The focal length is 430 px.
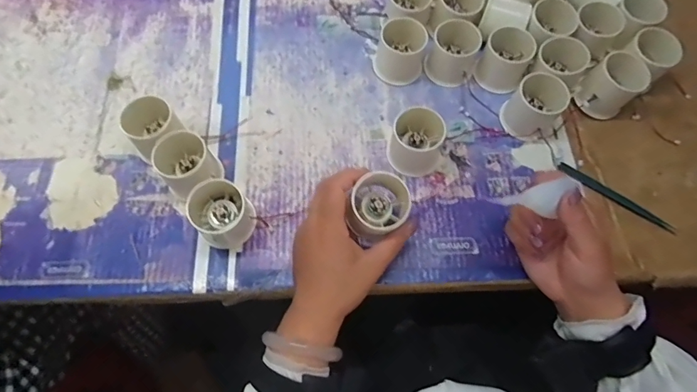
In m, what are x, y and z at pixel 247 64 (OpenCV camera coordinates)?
(-0.118, -0.154, 0.499)

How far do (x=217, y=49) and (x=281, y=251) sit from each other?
0.854 ft

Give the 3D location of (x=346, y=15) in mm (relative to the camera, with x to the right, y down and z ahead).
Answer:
(-3, -221, 522)

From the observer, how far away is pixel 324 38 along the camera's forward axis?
1.684ft

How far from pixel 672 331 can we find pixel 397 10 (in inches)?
32.46

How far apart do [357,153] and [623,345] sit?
0.990 ft

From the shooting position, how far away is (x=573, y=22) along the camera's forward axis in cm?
47.7

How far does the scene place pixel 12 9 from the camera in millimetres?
530

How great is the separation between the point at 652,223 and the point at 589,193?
0.065m

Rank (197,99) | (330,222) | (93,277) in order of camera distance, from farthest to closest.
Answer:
(197,99)
(93,277)
(330,222)

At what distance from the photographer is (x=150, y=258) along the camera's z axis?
413mm

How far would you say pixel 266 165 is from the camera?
0.452m

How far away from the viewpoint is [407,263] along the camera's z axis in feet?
1.370

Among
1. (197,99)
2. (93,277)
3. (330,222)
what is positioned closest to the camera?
(330,222)

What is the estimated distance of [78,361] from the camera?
0.774 m

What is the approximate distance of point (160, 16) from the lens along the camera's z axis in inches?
20.42

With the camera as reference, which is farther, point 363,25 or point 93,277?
point 363,25

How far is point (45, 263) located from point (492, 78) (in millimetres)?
501

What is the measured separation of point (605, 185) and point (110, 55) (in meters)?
0.574

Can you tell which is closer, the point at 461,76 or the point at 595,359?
the point at 595,359

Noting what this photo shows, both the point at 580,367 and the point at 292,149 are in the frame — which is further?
the point at 292,149

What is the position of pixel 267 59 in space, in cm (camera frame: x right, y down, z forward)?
(-9.5, -16.1, 50.4)

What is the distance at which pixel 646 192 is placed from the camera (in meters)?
0.438
